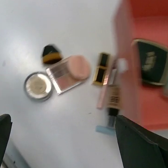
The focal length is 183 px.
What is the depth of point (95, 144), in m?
0.405
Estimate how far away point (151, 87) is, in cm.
28.3
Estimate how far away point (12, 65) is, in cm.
41.1
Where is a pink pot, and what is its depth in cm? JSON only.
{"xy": [79, 68], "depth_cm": 40.5}
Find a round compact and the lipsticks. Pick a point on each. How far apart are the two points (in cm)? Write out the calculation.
Round compact: pixel (38, 86), depth: about 38.8 cm
Lipsticks: pixel (102, 68), depth: about 41.1 cm
Gap across the image: about 14.6 cm
Depth gap = 41.1 - 38.8 = 2.3 cm
Total distance = sqrt(gap across the image^2 + depth gap^2) = sqrt(14.6^2 + 2.3^2) = 14.8 cm
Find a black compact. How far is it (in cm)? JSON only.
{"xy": [153, 61], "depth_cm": 27.2}
